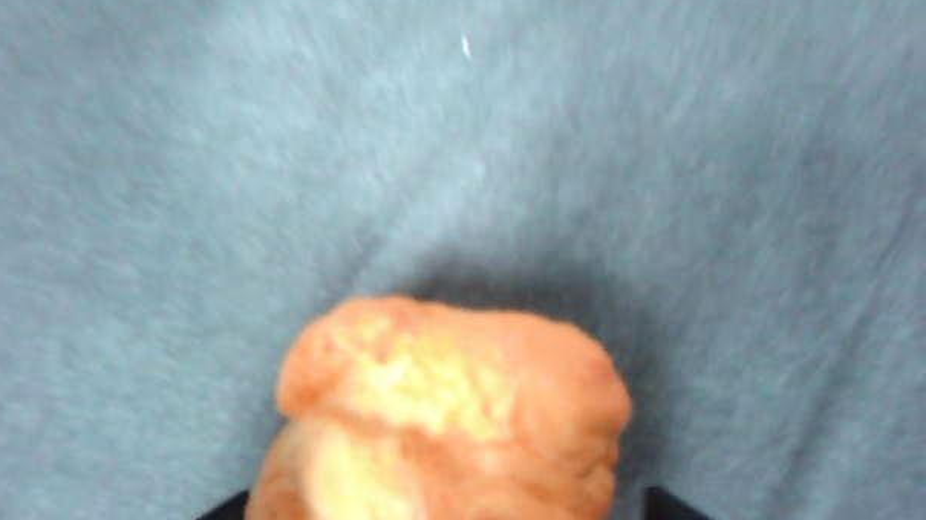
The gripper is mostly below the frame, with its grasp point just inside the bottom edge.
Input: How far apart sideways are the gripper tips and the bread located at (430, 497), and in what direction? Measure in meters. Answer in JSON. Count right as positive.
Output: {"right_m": -0.003}
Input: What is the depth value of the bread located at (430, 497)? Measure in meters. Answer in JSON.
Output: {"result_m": 0.095}
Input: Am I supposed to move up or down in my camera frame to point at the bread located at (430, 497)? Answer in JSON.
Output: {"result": "up"}
